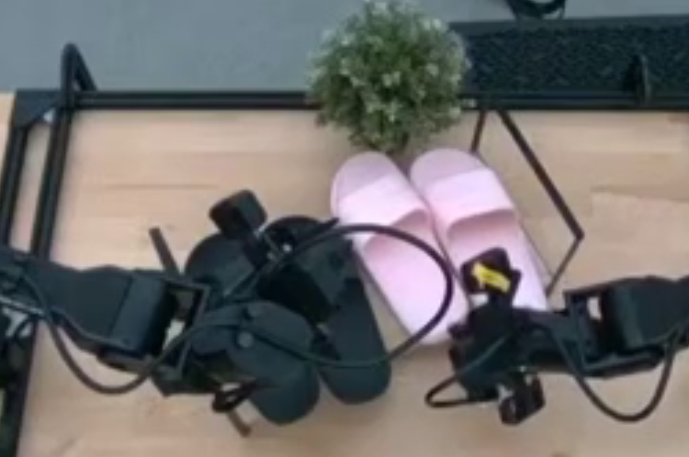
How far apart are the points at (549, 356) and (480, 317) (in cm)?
13.1
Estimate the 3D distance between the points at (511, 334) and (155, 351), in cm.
30.6
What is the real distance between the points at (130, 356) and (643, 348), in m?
0.430
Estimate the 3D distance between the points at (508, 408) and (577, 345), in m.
0.156
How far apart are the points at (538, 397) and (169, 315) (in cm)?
42.6
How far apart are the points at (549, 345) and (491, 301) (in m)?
0.140
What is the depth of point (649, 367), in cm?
76.7
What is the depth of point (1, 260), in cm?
66.0
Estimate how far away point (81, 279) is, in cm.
67.2
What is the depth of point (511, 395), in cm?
90.5
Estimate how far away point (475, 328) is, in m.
0.917
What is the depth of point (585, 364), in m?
0.772
